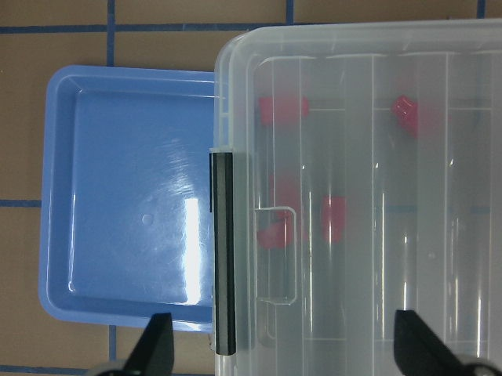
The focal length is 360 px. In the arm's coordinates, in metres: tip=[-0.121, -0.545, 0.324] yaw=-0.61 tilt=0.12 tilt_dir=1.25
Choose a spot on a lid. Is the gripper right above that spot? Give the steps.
Lid: at (126, 238)
Where the gripper would land: (273, 232)
Offset right in the picture ≈ -0.199 m
Offset up in the picture ≈ -0.006 m
Picture right, in the arm's axes = (cos(yaw), sin(yaw)) = (cos(-0.61), sin(-0.61)) = (0.820, -0.573)
Picture up, in the arm's axes = (-sin(yaw), cos(yaw)) = (0.573, 0.820)
Move = offset right × picture right + offset up × picture up = -0.199 × (0.820, -0.573) + (-0.006) × (0.573, 0.820) = (-0.167, 0.109) m
Goal = tip + move = (-0.121, -0.545) + (-0.167, 0.109) = (-0.288, -0.436) m
Distance to move = √((-0.167)² + 0.109²) = 0.199 m
Lined up (within 0.02 m)? 0.199 ≥ 0.02, so no
